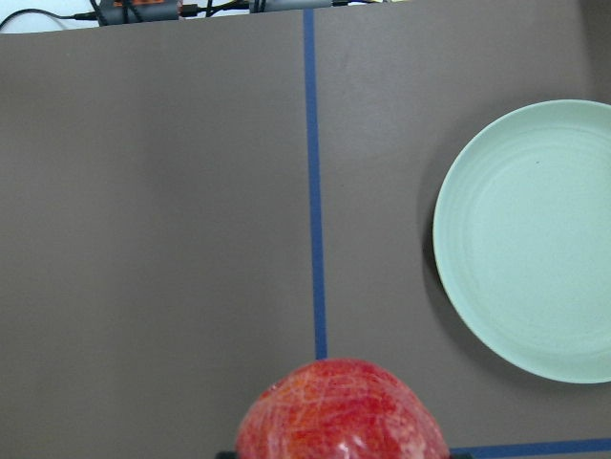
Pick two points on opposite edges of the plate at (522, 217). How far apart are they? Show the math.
Actual size: about 21.6 cm
Opposite edges: (522, 108), (522, 367)
Apparent size = 367 - 108 = 259 px
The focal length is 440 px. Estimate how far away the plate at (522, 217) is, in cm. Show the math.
Distance from the camera = focal length * actual size / apparent size = 440 * 21.6 / 259 = 36.7 cm
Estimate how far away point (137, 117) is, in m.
0.408
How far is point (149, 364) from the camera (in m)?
0.380
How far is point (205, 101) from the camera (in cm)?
40.8
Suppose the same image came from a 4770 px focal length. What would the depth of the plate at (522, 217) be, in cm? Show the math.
Distance from the camera = focal length * actual size / apparent size = 4770 * 21.6 / 259 = 397.8 cm
